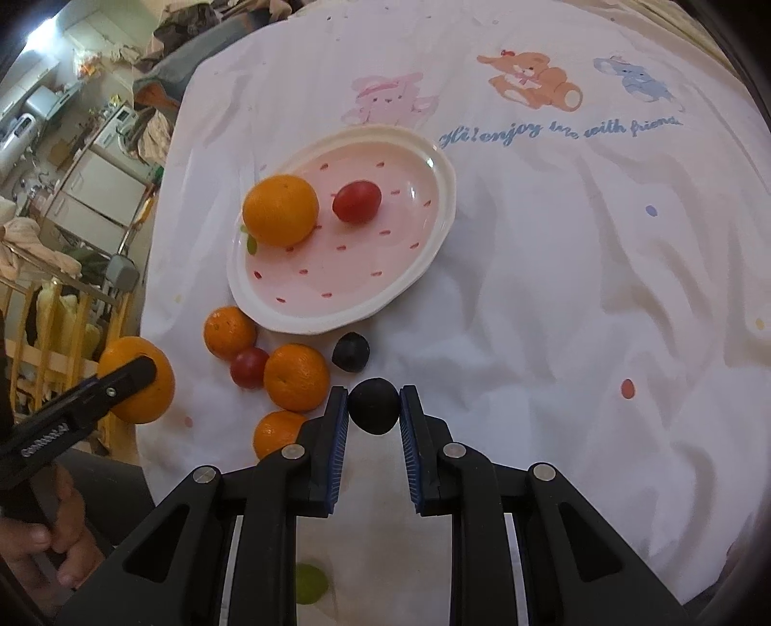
<question>Working up from the photo's lower edge, would the dark grape at 373,404 be met later than the red grape at 356,201?
a. no b. yes</question>
<answer>a.</answer>
<question>Dragging both straight at the camera, does the red grape at 356,201 reach it before the dark grape at 373,404?
a. no b. yes</question>
<answer>a.</answer>
